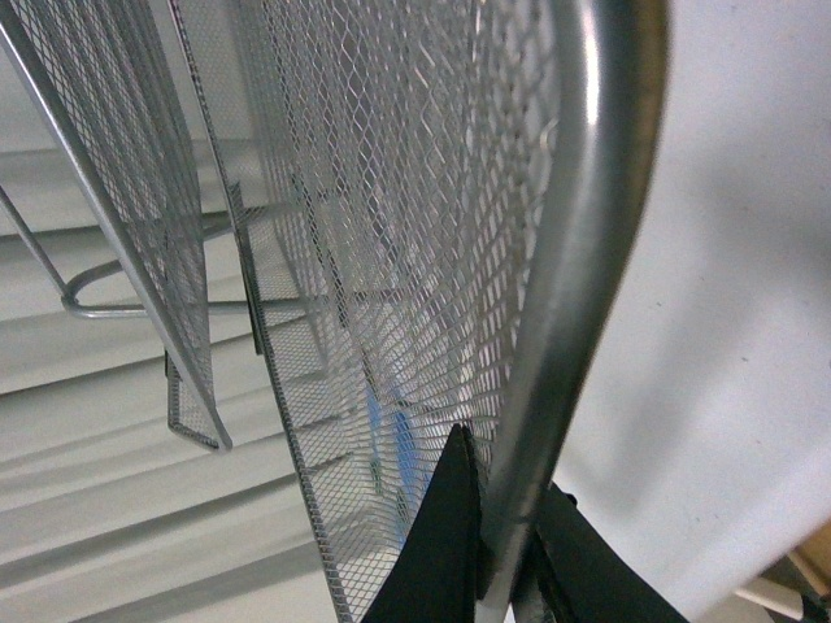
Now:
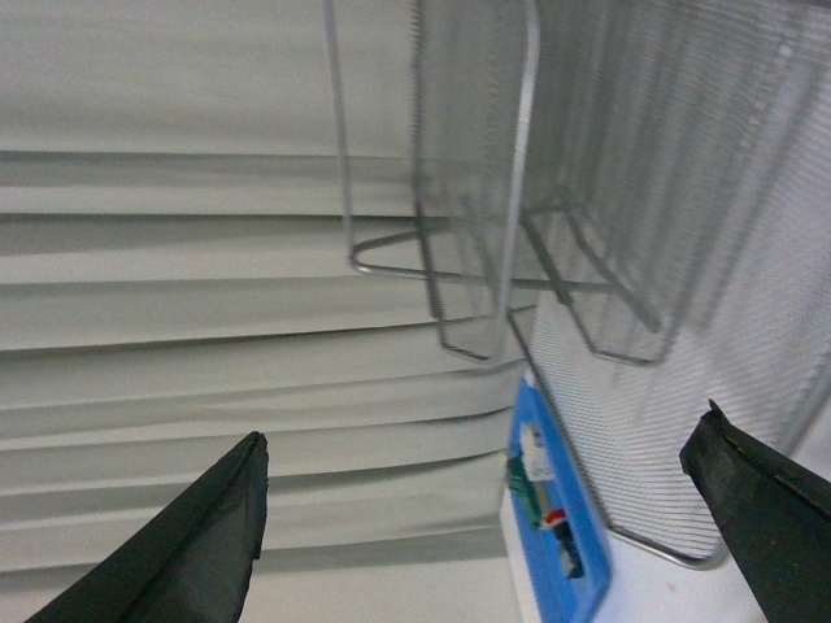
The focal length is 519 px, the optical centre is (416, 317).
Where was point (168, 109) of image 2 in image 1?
out of view
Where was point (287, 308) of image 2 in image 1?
[30, 364]
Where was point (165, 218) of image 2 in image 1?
out of view
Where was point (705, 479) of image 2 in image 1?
on the gripper
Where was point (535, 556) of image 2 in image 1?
hidden
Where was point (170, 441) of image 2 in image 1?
out of view
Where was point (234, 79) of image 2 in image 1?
out of view
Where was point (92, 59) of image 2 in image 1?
out of view
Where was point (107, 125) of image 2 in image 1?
out of view
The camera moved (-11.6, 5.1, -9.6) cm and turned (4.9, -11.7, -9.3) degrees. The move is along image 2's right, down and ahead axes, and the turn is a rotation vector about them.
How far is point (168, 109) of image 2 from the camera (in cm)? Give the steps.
Same point in image 1: out of view, so can't triangulate
Depth ≈ 52.9 cm
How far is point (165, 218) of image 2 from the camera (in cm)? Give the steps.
Same point in image 1: out of view, so can't triangulate
Depth ≈ 61.0 cm
